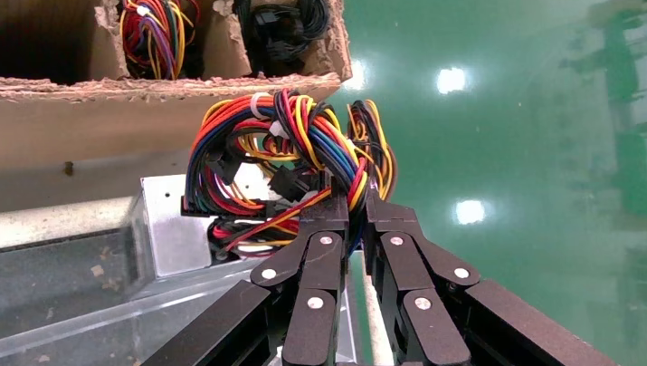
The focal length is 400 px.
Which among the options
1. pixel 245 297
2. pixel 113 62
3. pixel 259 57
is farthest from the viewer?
pixel 259 57

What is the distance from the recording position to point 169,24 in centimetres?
29.7

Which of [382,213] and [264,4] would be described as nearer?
[382,213]

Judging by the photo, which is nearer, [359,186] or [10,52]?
[359,186]

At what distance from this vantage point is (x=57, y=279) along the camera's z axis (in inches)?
15.50

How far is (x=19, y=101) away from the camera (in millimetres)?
238

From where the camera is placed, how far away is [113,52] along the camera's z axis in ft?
0.94

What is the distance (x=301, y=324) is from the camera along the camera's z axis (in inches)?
3.28

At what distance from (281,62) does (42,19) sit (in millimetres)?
206

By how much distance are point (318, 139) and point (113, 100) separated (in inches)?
7.42

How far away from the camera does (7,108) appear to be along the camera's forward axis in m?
0.24

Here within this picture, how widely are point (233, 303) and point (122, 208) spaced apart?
0.31m

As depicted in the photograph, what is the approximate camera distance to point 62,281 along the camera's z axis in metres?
0.40

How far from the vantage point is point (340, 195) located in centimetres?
14.5

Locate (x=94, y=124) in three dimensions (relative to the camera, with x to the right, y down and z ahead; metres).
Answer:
(-0.176, -0.045, 0.304)

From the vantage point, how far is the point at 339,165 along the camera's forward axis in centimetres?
14.5

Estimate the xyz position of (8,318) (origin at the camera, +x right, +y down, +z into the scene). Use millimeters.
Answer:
(-295, 127, 369)

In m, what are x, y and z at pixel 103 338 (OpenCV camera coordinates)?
(-0.230, 0.163, 0.411)

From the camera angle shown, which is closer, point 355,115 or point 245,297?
point 245,297

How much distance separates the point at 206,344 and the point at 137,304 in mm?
409

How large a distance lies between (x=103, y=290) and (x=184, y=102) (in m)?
0.24

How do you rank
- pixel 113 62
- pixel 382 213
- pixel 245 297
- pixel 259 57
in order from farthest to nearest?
pixel 259 57
pixel 113 62
pixel 382 213
pixel 245 297

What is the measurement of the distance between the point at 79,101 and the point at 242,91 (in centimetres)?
11.5
